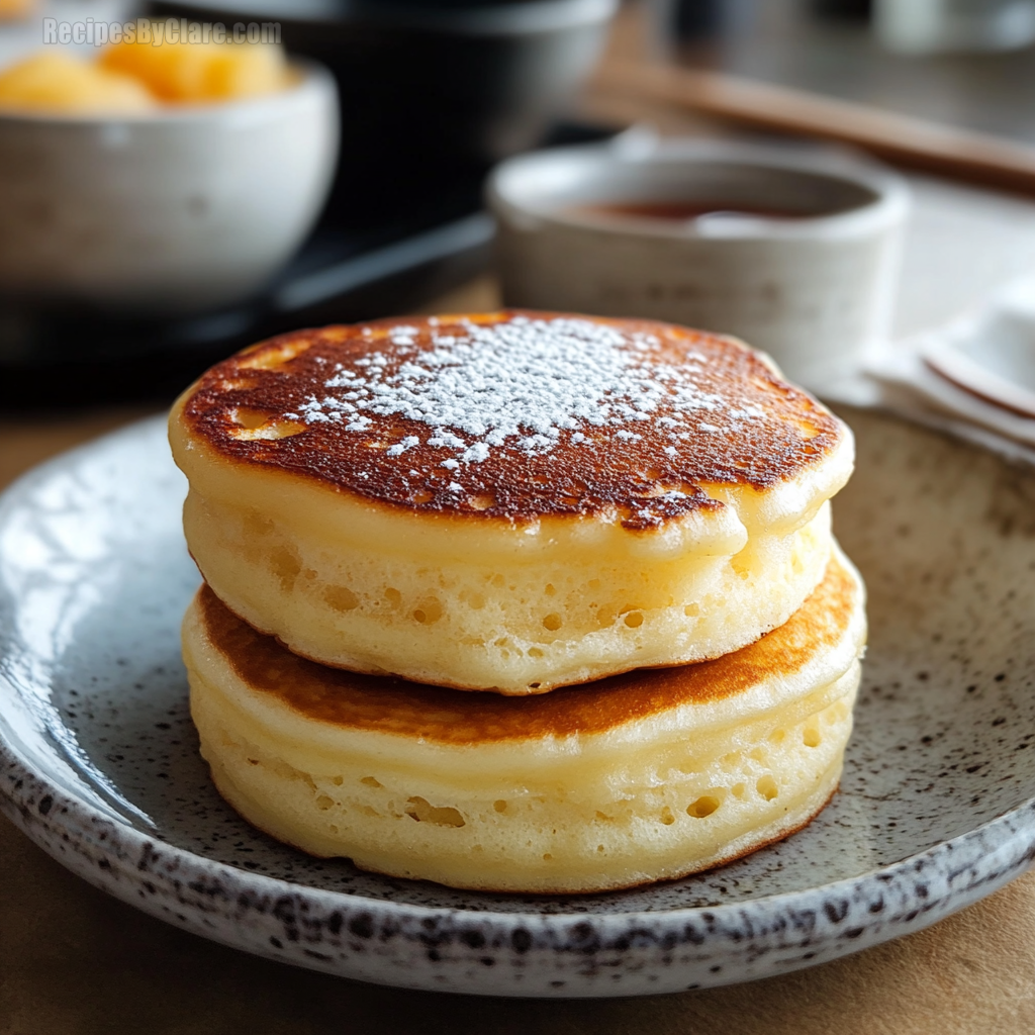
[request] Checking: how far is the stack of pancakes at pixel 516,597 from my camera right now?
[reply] 269 millimetres.
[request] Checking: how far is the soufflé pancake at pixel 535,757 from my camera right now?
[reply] 269 millimetres.
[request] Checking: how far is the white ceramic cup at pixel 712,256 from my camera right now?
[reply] 434 millimetres.
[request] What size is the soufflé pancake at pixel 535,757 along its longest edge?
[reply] 90 millimetres.
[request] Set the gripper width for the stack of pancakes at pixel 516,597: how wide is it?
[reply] 96 millimetres.
